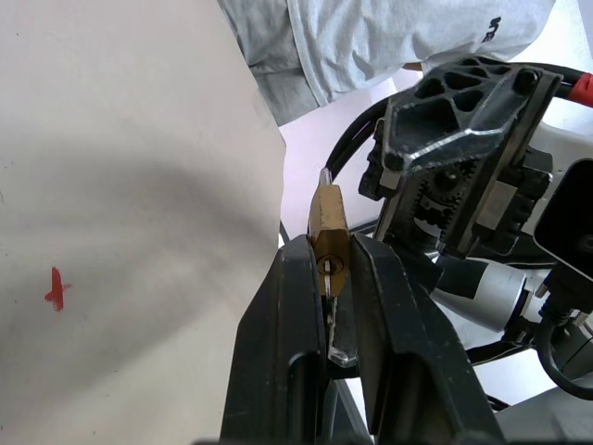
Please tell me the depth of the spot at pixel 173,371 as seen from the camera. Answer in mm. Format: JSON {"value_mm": 168}
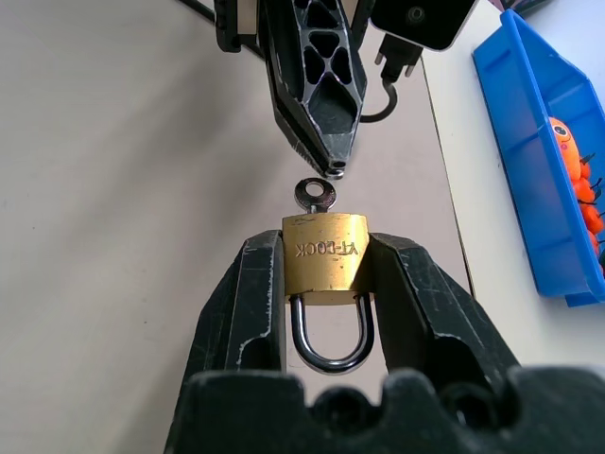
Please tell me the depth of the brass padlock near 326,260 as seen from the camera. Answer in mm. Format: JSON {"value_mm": 92}
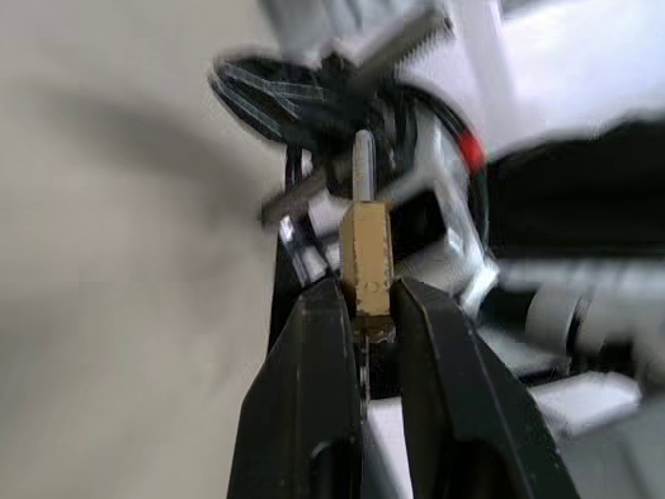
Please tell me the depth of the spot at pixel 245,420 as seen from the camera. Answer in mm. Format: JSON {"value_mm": 64}
